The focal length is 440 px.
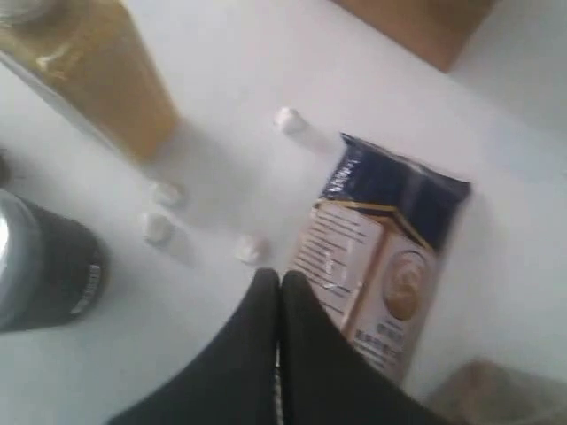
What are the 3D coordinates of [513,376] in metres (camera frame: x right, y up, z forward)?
(0.149, -0.118, 0.285)

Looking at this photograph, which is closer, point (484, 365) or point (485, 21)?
point (484, 365)

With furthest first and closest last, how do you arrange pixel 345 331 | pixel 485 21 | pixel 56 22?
1. pixel 485 21
2. pixel 345 331
3. pixel 56 22

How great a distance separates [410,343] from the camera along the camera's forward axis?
0.908ft

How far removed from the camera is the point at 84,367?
0.285 meters

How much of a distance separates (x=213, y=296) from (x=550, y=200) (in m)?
0.250

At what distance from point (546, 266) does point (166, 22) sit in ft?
1.104

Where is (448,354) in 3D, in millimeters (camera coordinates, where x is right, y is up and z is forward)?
(109, -105, 288)

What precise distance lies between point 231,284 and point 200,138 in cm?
11.1

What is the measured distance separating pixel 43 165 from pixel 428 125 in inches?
11.24

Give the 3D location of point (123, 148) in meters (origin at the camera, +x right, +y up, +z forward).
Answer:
(-0.101, 0.029, 0.280)

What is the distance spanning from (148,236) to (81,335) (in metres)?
0.075

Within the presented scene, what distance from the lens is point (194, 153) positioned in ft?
1.061

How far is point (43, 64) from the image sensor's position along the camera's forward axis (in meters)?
0.192

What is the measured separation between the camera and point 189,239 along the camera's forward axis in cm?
30.6

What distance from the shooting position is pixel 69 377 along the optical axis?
283 mm

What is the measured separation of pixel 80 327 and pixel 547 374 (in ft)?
1.008

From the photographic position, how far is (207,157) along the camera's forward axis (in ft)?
1.059

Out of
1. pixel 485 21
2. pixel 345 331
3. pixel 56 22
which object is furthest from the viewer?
pixel 485 21

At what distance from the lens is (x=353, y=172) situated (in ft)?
0.959

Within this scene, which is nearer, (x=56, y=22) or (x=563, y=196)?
(x=56, y=22)

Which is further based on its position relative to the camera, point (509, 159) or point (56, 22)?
point (509, 159)

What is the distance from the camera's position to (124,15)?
20.8cm
